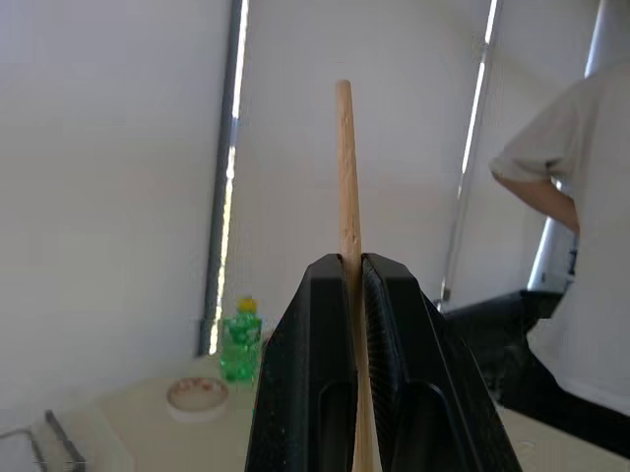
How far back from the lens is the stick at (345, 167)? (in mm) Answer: About 108 mm
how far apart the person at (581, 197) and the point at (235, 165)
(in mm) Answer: About 745 mm
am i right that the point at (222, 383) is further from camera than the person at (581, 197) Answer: Nope
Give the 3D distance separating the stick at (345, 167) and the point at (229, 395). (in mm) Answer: About 599 mm
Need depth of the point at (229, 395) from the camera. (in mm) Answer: About 621 mm
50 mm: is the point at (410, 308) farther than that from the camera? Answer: Yep
